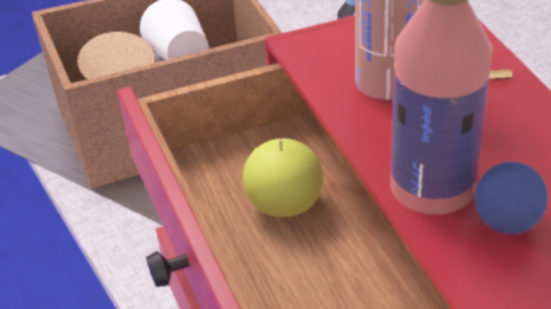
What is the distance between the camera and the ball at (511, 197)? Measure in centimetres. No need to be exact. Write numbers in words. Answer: Sixty-one centimetres
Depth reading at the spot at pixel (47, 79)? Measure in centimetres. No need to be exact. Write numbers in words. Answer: One hundred fifty-four centimetres
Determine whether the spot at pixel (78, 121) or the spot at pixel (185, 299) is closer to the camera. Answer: The spot at pixel (185, 299)
